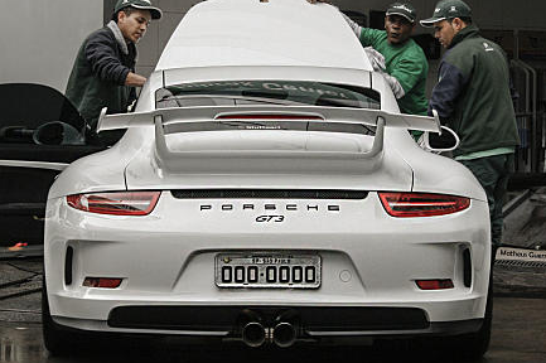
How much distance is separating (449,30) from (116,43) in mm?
2302

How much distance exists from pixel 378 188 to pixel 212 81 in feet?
4.12

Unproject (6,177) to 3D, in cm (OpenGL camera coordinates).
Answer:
(-139, 2, -664)

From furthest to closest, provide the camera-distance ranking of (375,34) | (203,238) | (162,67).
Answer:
(375,34)
(162,67)
(203,238)

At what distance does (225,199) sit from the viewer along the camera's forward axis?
4.88 metres

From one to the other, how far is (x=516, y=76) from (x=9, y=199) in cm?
1066

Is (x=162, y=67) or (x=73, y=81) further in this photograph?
(x=73, y=81)

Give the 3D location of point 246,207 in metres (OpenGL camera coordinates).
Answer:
(-0.10, -0.10, -4.86)

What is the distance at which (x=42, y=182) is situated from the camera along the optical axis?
6.73 meters

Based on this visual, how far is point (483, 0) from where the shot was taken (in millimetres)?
16194

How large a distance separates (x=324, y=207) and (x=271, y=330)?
0.52 meters

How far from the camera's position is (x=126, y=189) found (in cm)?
492

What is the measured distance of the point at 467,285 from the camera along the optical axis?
16.5ft

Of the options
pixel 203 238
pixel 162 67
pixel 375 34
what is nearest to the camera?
pixel 203 238

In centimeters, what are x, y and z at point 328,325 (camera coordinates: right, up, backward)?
(21, -55, -486)

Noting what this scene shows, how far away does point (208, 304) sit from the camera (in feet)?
15.8

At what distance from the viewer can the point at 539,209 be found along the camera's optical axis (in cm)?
1119

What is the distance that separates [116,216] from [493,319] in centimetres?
288

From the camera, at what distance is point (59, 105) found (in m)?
7.04

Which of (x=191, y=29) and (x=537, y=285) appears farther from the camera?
(x=537, y=285)

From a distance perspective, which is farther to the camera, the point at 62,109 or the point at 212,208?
the point at 62,109

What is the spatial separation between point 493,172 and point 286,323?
3387 mm

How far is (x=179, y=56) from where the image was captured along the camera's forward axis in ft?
20.4
